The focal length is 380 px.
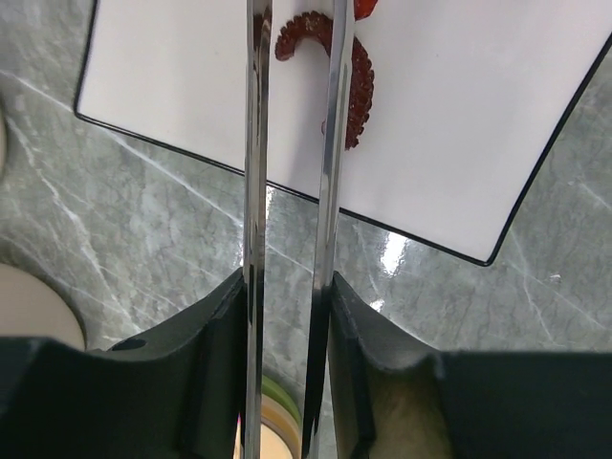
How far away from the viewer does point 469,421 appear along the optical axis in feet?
0.099

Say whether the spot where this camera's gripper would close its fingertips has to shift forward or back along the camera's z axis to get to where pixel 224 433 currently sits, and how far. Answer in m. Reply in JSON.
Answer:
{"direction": "back", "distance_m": 0.053}

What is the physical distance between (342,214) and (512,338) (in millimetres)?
134

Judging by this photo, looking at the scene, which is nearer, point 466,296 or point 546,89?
point 546,89

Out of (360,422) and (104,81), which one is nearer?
(360,422)

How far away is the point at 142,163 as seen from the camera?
0.680 feet

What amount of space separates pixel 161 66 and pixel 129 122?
0.030m

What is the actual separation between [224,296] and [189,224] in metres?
0.121

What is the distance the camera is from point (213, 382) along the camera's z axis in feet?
0.280

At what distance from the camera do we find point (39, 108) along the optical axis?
20.0 cm

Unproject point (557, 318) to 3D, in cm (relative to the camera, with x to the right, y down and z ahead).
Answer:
(15.3, 5.3, 22.4)

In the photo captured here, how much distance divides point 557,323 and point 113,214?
276mm

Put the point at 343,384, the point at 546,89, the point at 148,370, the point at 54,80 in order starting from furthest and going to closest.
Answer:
the point at 54,80
the point at 546,89
the point at 343,384
the point at 148,370

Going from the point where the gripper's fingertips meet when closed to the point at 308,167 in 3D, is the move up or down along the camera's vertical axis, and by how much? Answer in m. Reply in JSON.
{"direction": "up", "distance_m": 0.049}

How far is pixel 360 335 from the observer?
0.271ft

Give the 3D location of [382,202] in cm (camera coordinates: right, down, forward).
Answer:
(3.9, -1.5, 18.5)

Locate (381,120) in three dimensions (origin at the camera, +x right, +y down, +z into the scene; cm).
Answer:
(3.6, -5.2, 17.4)

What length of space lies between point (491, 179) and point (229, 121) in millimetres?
126

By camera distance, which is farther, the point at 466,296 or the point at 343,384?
the point at 466,296

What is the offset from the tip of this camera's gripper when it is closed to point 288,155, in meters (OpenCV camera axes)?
(-0.002, -0.055, 0.034)

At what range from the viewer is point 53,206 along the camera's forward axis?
0.727 feet

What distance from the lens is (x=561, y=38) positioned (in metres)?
0.156

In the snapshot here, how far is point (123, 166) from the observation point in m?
0.209

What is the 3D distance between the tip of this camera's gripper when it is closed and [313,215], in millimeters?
68

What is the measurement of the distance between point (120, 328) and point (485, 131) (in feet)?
0.819

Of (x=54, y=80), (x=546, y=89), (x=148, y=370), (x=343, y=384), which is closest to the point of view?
(x=148, y=370)

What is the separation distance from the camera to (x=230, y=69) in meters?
0.171
